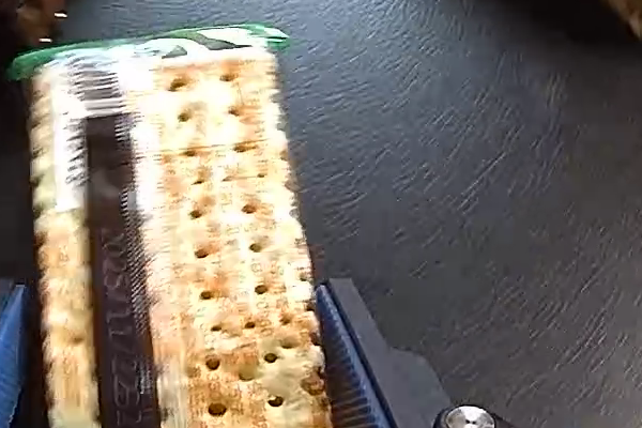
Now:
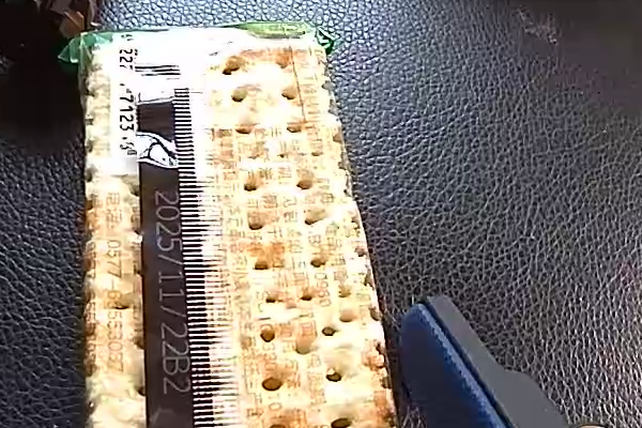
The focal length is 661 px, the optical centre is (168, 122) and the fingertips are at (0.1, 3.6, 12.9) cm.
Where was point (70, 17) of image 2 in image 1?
[24, 15]
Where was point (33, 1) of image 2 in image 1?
out of view
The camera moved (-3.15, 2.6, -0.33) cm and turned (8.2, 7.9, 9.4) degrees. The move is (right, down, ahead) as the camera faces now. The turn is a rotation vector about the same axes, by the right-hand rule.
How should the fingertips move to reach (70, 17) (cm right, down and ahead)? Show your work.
Same point in image 1: (24, 15)
Lens distortion: small
Corrected for the turn = (24, 15) rotated by (-8.2, -7.9, -9.4) degrees = (-81, 141)
Disparity in x = -81 - 70 = -151 px
Pixels from centre = -81 - 168 = -249 px
Depth = (focal length × move right - pixels from centre × move ahead) / disparity = (661 × (-3.15) - (-249) × (-0.33)) / (-151) = (-2082.15 - 82.17) / (-151) = -2164.32 / (-151) = 14.3 cm
Right of the camera = (x - centre x) × depth / focal length = (70 - 168) × 14.3 / 661 = -2.1 cm
Down from the camera = (y - centre y) × depth / focal length = (17 - 122) × 14.3 / 661 = -2.3 cm
Offset = (right, down, depth) - fingertips = (-2.1, -2.3, 14.3) - (0.1, 3.6, 12.9) = (-2.2, -5.9, 1.4) cm
Would the fingertips close on that exact spot? no
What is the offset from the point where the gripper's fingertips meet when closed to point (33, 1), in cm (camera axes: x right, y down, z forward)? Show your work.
Same point in image 1: out of view, so can't triangulate
Depth ≈ 14.2 cm
Right of the camera = (x - centre x) × depth / focal length = (33 - 168) × 14.2 / 661 = -2.9 cm
Down from the camera = (y - centre y) × depth / focal length = (1 - 122) × 14.2 / 661 = -2.6 cm
Offset = (right, down, depth) - fingertips = (-2.9, -2.6, 14.2) - (0.1, 3.6, 12.9) = (-3.0, -6.2, 1.3) cm
Would the fingertips close on that exact spot? no
